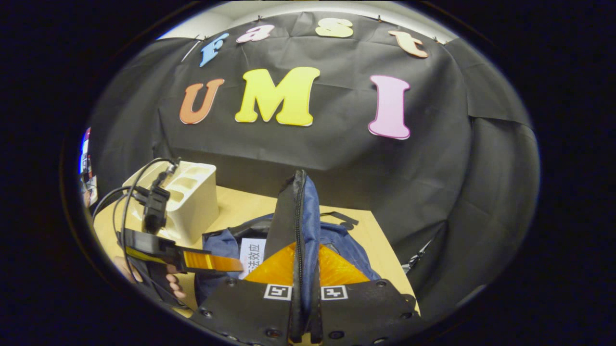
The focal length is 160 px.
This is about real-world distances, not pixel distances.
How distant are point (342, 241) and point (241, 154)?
0.547 meters

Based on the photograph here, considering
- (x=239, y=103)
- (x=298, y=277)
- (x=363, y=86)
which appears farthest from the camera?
(x=239, y=103)

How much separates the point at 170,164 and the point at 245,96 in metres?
0.493

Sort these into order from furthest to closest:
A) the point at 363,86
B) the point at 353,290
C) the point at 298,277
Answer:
the point at 363,86
the point at 298,277
the point at 353,290

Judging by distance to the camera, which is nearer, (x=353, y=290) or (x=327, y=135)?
(x=353, y=290)

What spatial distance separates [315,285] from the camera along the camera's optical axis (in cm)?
7.6

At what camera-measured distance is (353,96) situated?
46.1 cm

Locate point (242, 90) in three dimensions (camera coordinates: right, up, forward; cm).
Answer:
(-27.7, 49.8, 54.7)

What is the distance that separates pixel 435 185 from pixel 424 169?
105 mm

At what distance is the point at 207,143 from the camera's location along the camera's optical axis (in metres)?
0.653

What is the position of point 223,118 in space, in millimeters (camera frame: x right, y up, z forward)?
(-380, 367, 606)

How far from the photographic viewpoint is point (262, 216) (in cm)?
56.6

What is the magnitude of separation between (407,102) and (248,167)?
70.7 cm

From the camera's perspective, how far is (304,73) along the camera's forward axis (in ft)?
1.542

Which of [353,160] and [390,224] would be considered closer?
[353,160]

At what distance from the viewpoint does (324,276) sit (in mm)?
86

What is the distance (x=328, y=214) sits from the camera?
0.630 metres

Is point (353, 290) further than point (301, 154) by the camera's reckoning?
No

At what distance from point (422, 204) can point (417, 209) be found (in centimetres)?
3.6

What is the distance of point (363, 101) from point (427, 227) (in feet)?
2.298

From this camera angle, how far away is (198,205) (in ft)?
1.214

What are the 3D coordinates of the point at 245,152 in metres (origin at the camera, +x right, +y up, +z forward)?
(-0.250, 0.173, 0.625)

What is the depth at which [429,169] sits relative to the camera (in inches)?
19.62
